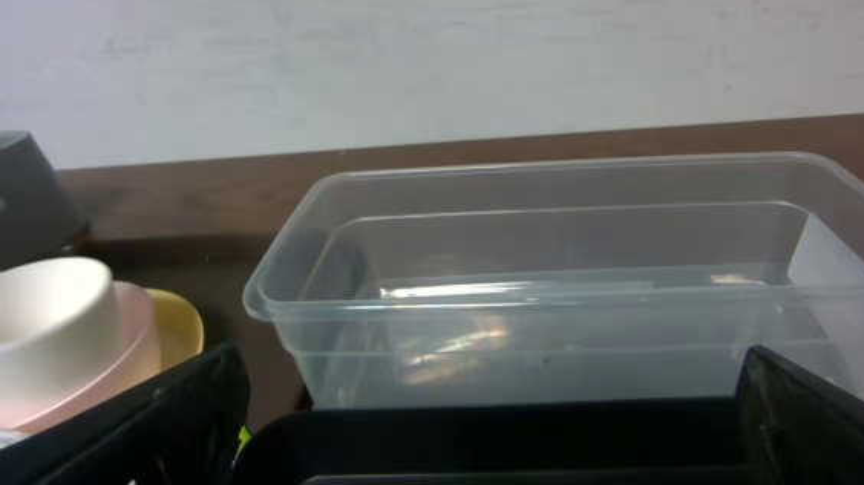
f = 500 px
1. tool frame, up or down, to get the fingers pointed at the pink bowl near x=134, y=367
down
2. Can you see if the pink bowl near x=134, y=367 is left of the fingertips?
yes
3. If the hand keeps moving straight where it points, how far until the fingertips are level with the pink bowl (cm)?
13.8 centimeters
